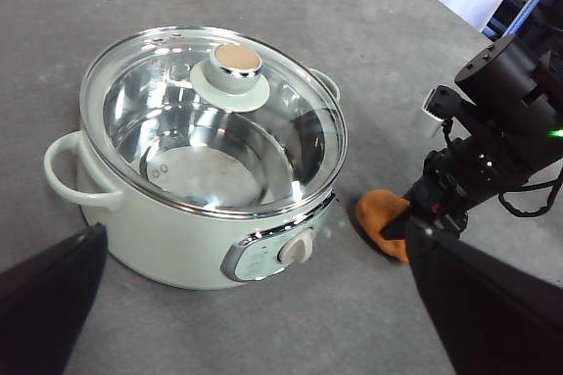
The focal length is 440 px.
Is nudging the lid to the right in the camera frame the way to close the gap between it and the gripper?
Answer:
Yes.
Would moving the gripper right in the camera's view bring it closer to the lid?
Answer:
No.
